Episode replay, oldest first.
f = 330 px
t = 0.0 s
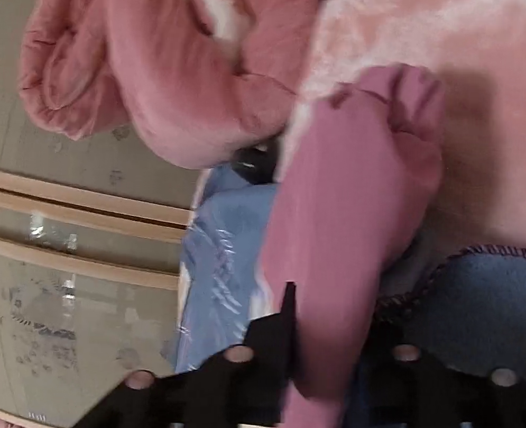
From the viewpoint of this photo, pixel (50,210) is 96.8 centimeters away.
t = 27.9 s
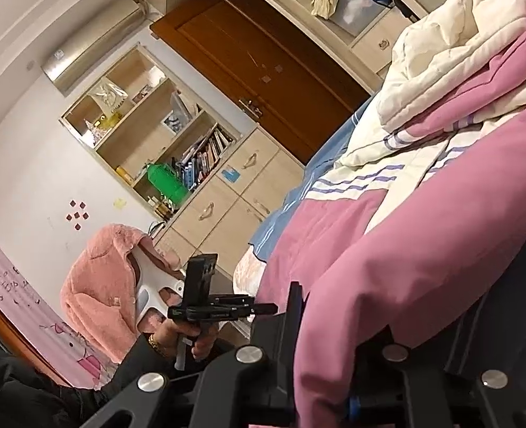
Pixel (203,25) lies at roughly 224.2 centimeters from the camera.
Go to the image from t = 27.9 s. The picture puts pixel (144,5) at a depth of 222.5 centimeters.
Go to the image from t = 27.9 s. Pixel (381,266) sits 8.9 centimeters from the camera.
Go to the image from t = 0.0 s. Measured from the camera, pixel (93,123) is 57.4 centimeters away.
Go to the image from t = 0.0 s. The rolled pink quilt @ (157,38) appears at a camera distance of 39.1 centimeters.
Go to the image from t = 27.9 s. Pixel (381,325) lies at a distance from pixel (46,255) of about 254.5 centimeters.
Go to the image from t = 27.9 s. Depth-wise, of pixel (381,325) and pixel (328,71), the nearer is pixel (381,325).
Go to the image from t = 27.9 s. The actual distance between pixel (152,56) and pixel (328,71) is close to 144.1 centimeters.
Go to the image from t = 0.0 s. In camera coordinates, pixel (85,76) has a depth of 49.7 centimeters.
